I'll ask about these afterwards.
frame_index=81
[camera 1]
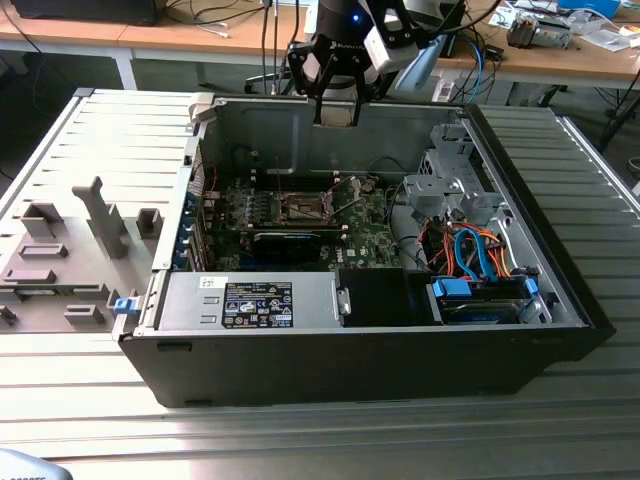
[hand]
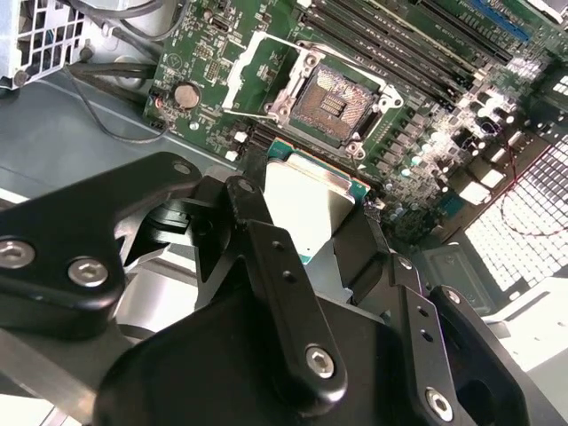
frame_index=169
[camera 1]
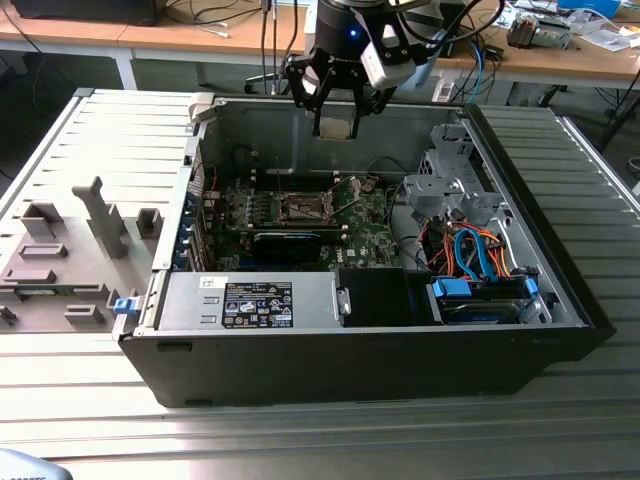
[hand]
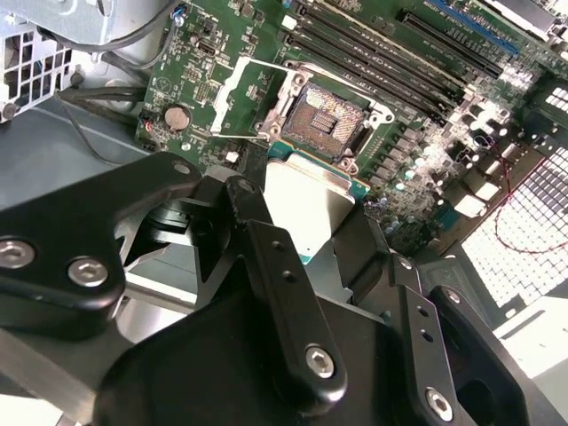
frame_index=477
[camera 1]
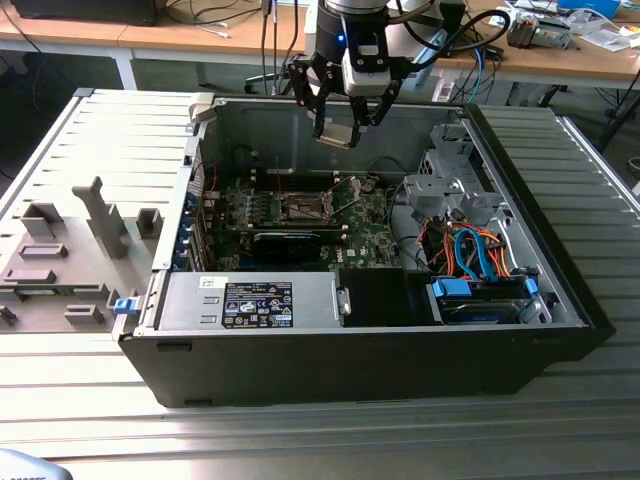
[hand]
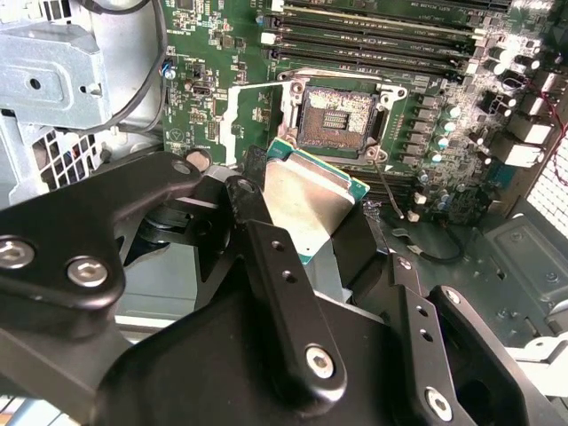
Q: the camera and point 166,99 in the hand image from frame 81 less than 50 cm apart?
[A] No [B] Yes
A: B
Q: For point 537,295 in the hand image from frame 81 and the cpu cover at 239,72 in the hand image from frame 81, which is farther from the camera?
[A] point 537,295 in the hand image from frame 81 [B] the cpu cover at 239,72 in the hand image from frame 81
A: B
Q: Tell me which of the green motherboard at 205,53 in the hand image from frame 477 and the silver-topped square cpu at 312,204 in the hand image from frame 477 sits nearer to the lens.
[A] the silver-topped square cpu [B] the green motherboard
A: A
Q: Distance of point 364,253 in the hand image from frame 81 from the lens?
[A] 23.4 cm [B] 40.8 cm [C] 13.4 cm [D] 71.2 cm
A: C
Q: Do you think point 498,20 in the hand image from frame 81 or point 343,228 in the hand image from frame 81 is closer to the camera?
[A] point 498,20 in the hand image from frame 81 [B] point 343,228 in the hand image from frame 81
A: B
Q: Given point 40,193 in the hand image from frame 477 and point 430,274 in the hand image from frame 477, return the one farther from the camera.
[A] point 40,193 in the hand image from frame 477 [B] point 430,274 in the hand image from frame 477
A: B
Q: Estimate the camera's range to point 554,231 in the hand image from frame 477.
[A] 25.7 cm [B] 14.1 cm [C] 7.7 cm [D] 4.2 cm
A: A
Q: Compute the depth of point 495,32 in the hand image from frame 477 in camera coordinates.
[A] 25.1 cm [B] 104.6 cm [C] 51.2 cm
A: A
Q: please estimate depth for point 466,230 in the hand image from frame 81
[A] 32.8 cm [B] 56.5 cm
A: A
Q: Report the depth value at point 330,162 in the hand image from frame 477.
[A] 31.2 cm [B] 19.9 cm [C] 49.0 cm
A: A
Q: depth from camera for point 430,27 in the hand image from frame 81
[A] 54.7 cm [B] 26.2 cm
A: B
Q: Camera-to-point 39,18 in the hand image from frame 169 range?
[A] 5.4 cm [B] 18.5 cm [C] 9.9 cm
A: B
